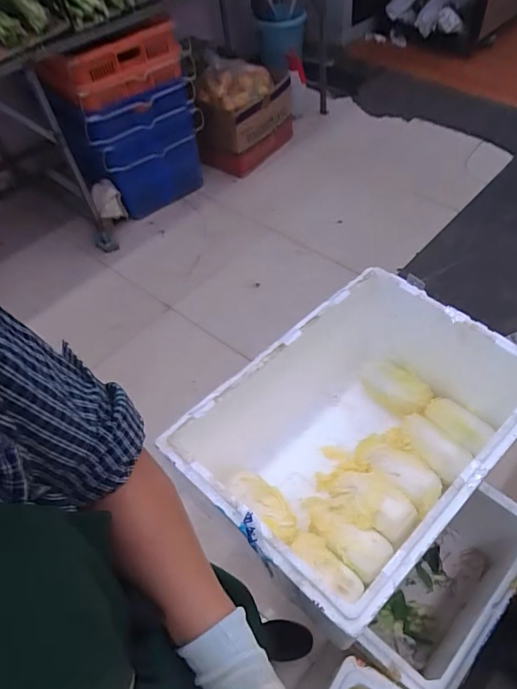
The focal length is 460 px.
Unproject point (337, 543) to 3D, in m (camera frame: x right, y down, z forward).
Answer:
(0.149, 0.377, 0.812)

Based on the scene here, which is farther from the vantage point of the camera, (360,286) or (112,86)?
(112,86)

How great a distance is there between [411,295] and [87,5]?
127.0 cm

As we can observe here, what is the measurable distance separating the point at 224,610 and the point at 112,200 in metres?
1.884

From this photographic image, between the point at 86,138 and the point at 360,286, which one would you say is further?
the point at 86,138

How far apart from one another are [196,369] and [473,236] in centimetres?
127.4

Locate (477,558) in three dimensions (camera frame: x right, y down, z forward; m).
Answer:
(0.572, 0.557, 1.079)

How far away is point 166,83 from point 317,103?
40.09 inches

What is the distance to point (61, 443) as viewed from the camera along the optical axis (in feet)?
0.914

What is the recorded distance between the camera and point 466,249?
1.860 meters

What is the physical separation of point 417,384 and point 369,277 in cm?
26.8

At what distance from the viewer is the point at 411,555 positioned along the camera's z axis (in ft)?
2.009

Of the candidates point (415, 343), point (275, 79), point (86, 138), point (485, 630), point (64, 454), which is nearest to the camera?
point (64, 454)

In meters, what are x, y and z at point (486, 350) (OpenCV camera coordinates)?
(0.450, 0.014, 0.868)

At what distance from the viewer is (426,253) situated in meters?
1.904

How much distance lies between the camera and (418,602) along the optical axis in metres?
1.050

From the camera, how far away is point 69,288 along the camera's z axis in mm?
1976

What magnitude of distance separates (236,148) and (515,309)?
1416 millimetres

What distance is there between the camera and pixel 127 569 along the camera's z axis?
0.335m

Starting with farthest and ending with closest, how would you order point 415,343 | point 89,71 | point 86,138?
1. point 86,138
2. point 89,71
3. point 415,343

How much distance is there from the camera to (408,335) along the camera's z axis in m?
0.987

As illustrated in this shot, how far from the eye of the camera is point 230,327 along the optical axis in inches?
70.44

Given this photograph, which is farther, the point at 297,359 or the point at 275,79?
the point at 275,79
